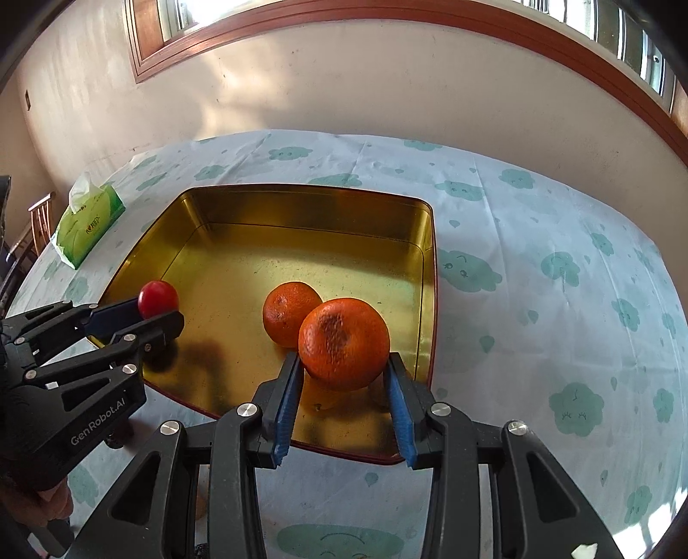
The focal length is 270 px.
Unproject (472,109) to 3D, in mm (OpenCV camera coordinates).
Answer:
(241, -337, 361)

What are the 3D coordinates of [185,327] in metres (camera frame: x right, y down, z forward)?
(-0.126, 0.029, 0.185)

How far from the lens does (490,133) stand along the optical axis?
38.3cm

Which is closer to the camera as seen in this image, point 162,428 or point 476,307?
point 162,428

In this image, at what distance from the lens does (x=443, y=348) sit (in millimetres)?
169

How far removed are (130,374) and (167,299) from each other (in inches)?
3.01

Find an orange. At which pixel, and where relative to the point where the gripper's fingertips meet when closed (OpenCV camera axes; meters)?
[344, 343], offset (0.000, -0.017, -0.028)

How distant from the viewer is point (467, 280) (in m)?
0.201

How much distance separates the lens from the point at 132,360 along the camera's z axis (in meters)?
0.093

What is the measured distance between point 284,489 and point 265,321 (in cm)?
10.5

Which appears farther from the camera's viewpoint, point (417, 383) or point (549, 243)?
point (549, 243)

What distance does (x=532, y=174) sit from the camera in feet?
1.027

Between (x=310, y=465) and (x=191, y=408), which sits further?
(x=310, y=465)

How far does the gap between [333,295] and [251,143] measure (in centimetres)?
34.1

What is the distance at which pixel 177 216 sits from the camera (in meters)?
0.219

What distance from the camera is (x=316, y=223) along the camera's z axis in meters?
0.232

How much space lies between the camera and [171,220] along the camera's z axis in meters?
0.212

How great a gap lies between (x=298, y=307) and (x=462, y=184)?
26.4 cm
